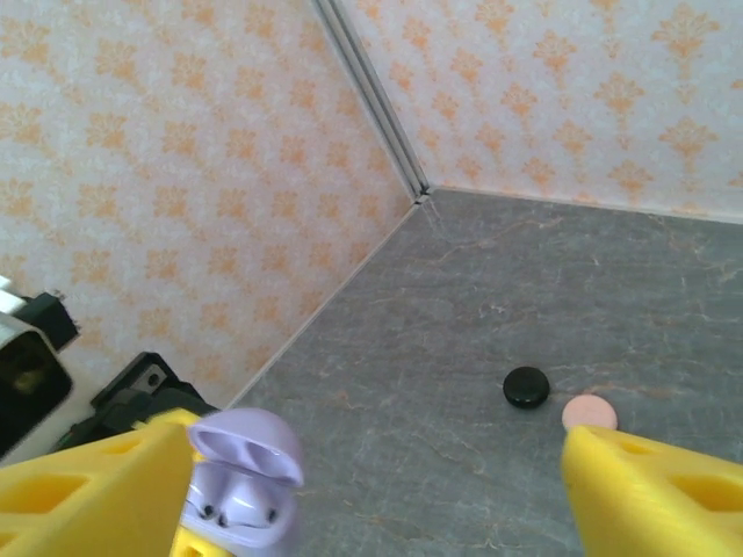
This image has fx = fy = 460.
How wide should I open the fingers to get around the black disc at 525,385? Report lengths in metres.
~0.048 metres.
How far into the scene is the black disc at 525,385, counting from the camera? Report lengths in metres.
~0.491 metres.
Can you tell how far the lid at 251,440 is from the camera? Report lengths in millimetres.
~150 millimetres.
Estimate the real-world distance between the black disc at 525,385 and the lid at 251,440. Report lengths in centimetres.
~40.2 centimetres.
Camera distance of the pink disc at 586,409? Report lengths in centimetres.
~44.3 centimetres.
